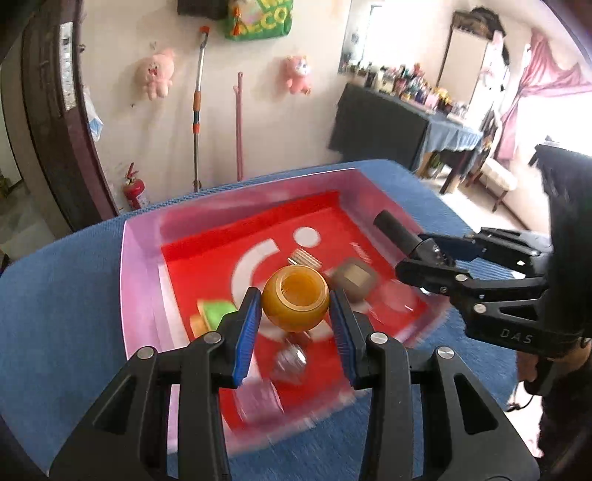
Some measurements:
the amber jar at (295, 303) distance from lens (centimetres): 11.4
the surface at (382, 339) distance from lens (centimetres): 7.4
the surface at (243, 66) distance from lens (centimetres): 91.6
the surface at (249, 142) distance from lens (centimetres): 127.4
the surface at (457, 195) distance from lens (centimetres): 192.9
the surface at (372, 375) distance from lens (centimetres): 6.2
